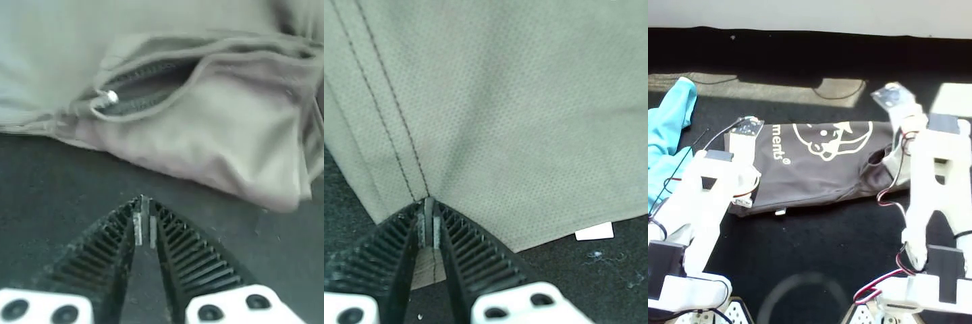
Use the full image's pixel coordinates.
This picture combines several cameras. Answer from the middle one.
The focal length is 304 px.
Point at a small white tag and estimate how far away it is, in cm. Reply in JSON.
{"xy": [594, 233], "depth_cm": 16.3}
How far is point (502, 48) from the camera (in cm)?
13.0
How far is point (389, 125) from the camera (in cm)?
13.5
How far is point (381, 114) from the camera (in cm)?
13.4
